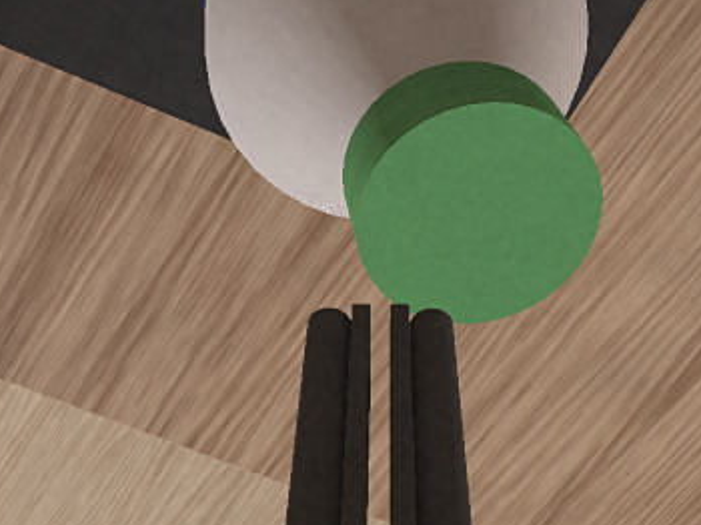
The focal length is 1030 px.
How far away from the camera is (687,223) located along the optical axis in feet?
1.152

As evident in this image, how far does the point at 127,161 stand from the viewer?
0.314m

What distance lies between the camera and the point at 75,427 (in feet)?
4.077

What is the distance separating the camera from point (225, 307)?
0.345m

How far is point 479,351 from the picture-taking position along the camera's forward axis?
36.9cm
